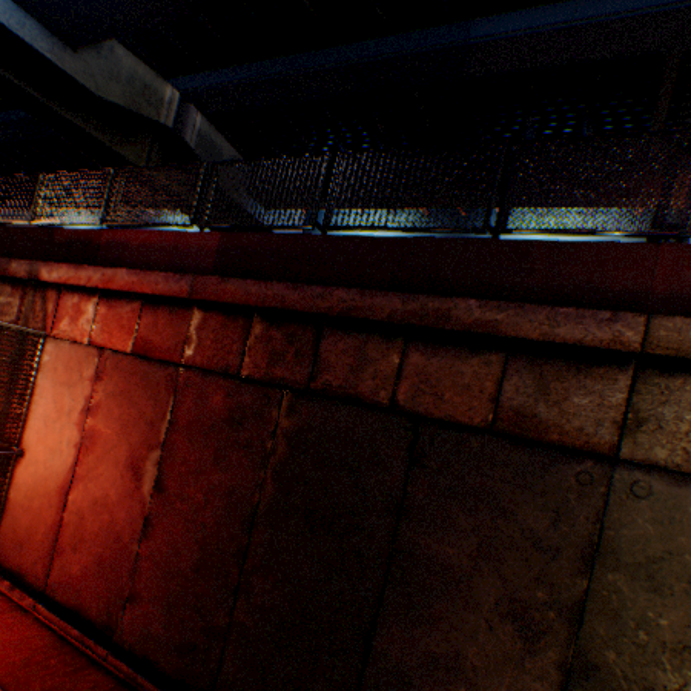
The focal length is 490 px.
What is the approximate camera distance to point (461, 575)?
5448 mm

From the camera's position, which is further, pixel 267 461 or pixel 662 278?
pixel 267 461

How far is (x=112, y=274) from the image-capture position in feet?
28.4

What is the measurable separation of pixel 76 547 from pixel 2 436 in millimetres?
2742

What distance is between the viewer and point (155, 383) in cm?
795

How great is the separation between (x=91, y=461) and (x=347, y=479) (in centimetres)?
502

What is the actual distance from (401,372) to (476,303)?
46.8 inches

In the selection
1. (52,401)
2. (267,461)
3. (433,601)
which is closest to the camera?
(433,601)

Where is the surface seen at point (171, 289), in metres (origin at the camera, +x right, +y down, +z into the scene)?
(-2.89, -0.90, 7.96)

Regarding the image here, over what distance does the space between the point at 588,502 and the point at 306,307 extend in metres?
4.04

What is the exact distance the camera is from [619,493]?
5057 millimetres

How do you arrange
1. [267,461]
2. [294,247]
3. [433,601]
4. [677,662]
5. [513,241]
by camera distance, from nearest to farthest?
[677,662]
[433,601]
[513,241]
[267,461]
[294,247]

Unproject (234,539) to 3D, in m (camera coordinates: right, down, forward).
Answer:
(-1.60, 2.79, 6.68)

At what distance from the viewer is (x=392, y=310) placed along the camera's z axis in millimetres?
6271

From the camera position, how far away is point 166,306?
8154 mm

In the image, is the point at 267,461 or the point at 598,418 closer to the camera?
the point at 598,418

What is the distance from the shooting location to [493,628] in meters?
5.19

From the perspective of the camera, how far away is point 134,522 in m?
7.53

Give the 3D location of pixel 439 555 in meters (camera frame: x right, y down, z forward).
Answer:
(1.07, 2.43, 5.59)

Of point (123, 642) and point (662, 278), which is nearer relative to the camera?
point (662, 278)

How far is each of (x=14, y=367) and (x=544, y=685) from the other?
385 inches

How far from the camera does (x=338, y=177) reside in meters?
7.59

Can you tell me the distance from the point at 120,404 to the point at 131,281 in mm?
2156
